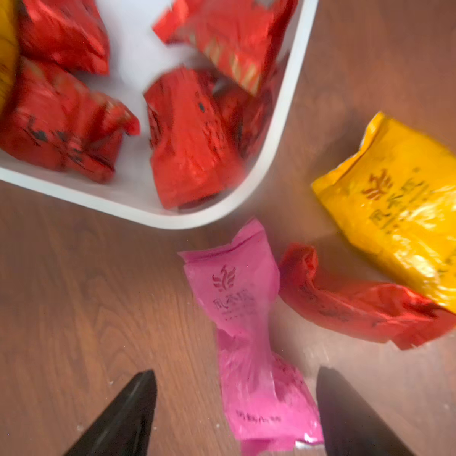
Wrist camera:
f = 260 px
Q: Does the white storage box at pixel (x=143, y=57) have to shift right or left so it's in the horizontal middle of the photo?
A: right
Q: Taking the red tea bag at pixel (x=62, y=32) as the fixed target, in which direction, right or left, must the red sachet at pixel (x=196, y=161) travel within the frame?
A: left
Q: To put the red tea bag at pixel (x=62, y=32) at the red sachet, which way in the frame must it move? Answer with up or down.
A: down
